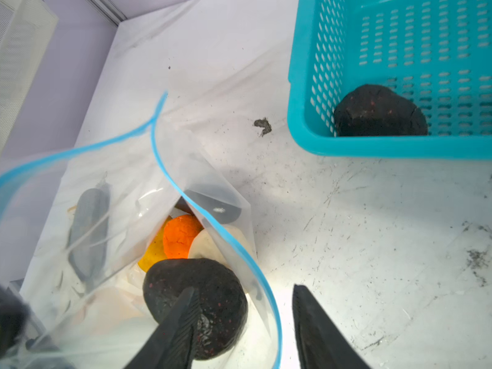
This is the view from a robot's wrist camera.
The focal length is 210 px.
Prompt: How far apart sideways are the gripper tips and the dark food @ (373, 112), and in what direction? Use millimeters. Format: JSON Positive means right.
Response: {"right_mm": 120}

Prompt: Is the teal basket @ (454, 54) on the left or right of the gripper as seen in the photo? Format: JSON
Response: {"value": "right"}

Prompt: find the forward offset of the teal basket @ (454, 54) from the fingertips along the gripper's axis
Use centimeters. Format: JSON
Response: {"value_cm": 18.6}

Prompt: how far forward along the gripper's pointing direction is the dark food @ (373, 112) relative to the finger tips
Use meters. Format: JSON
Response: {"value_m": 0.130}

